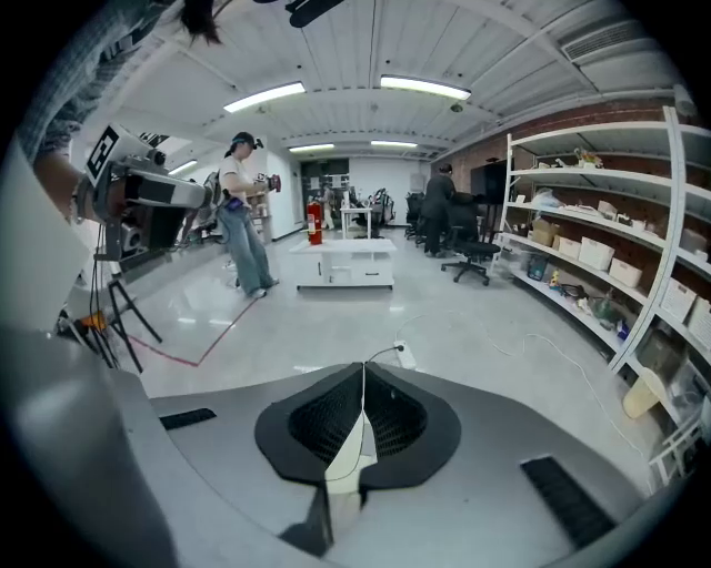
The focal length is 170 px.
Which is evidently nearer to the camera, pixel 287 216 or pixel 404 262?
pixel 404 262

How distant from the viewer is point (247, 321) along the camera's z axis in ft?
3.940

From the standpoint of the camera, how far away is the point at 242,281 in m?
1.443

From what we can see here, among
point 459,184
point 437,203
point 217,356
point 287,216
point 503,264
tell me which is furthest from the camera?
point 287,216

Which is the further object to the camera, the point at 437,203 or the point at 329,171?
the point at 329,171

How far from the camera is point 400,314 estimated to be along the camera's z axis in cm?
131.7

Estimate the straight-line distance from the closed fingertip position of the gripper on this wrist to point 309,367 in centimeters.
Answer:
91.1

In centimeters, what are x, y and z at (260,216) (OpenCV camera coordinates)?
(-249.8, -163.8, 356.8)

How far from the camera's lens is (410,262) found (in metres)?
2.504

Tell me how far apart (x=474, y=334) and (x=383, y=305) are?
0.752 metres

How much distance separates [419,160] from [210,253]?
6703 millimetres

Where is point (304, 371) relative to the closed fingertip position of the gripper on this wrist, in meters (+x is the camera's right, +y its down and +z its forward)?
(-0.313, 0.425, 0.730)

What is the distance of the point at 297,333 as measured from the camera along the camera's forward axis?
111.1 centimetres

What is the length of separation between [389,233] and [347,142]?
3.035 meters

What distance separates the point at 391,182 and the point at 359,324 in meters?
5.592

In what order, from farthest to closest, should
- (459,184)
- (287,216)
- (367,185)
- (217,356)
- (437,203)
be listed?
1. (367,185)
2. (287,216)
3. (459,184)
4. (437,203)
5. (217,356)

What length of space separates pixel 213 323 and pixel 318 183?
5.717 meters

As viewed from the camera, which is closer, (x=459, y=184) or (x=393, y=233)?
(x=459, y=184)

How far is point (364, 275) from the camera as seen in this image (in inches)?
62.31

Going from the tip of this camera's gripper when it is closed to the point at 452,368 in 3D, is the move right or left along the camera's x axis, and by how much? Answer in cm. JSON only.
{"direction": "right", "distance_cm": 51.1}

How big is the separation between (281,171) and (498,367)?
5.859 metres

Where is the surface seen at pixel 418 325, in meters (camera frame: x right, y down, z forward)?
(0.404, 0.306, 1.188)

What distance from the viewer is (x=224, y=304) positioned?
1404 mm

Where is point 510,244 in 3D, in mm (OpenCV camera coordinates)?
(1944, -524, 1781)

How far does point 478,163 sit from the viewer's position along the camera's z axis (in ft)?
9.068

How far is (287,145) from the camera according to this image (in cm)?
375.1

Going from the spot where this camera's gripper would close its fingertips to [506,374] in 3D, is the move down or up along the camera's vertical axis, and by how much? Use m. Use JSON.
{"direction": "down", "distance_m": 0.473}
